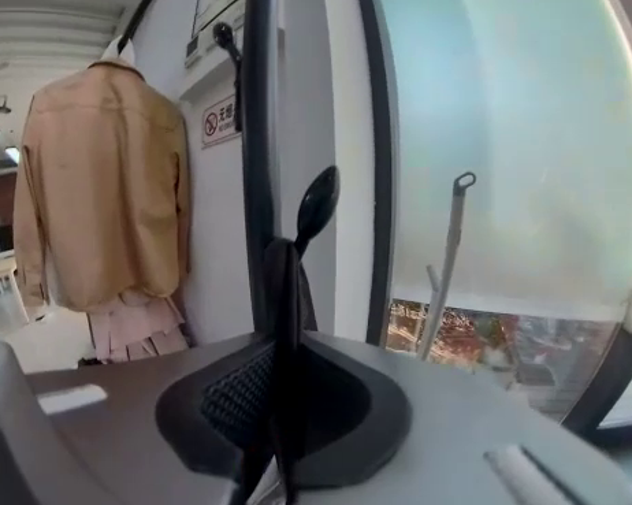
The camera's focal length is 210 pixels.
Where along the depth axis is the tall black metal coat rack at pixel (x=257, y=88), counting from the camera (millimetres)?
Answer: about 102 mm
Would you say the point at (x=457, y=225) or the point at (x=121, y=341) is farther from the camera?
Answer: the point at (x=121, y=341)
How much distance lies between the tall black metal coat rack at pixel (x=257, y=88) and the point at (x=203, y=244), point to point (millimetres)?
Answer: about 583 mm
How far does the point at (x=316, y=294) lie from the point of view of this shot (millimetres)?
Answer: about 372 mm
What's the depth to the point at (x=127, y=285) (millimetres)?
Answer: about 507 mm
920 mm — is the point at (x=203, y=244) closer than that to the camera?
Answer: yes
Need depth of the point at (x=350, y=241) from the camera. Report lengths in millimetres.
Answer: about 382 mm
